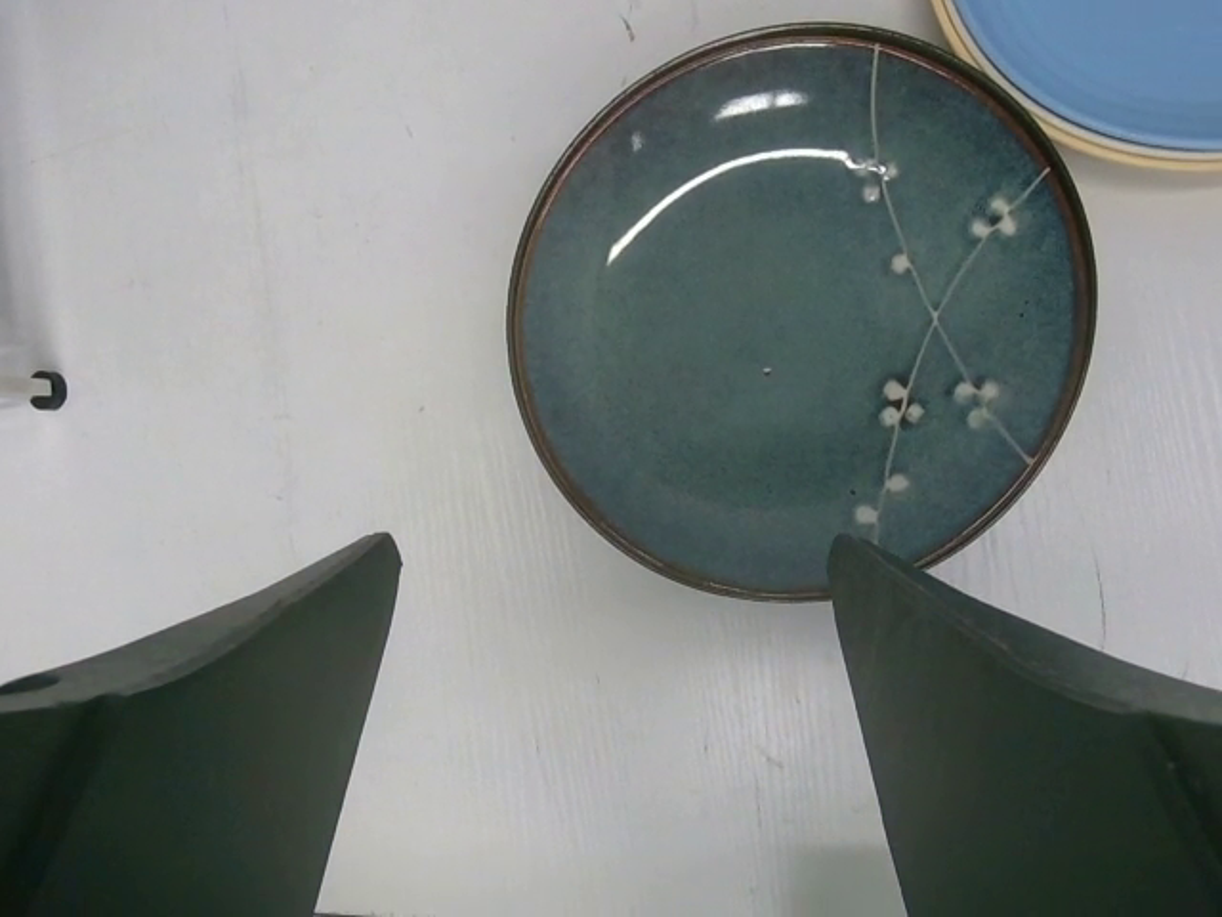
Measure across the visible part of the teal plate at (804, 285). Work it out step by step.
Real size ≈ 21.8 cm
Opposite edges: (518, 400), (1083, 219)
Size in the image = √((1083 − 518)² + (400 − 219)²) = 593 px
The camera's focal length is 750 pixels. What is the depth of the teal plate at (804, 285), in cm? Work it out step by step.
Distance = focal length × real size / size in the image = 750 × 21.8 / 593 = 27.6 cm
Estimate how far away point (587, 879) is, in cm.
35.2
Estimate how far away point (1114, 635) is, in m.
0.284
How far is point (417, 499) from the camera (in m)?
0.372
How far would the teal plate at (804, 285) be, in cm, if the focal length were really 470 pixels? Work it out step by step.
Distance = focal length × real size / size in the image = 470 × 21.8 / 593 = 17.3 cm
